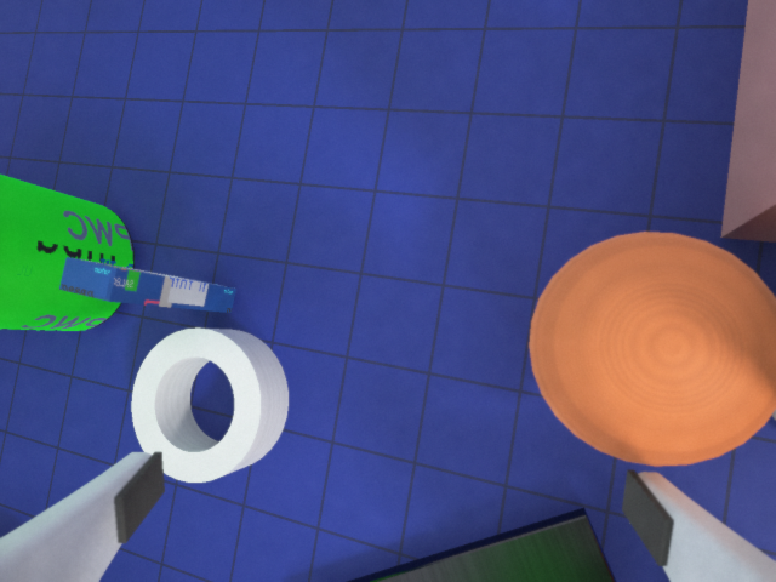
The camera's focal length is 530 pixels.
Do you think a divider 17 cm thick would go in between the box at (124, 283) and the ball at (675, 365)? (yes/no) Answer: no
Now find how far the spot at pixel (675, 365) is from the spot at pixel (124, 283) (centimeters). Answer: 14
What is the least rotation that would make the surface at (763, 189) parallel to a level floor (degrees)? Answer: 90
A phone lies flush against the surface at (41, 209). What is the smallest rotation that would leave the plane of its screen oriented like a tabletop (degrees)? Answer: 90
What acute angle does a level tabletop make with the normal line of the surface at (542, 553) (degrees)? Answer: 90
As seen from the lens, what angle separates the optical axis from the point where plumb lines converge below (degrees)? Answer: 18
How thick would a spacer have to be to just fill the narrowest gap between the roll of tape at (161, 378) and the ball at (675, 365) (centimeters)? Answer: 9
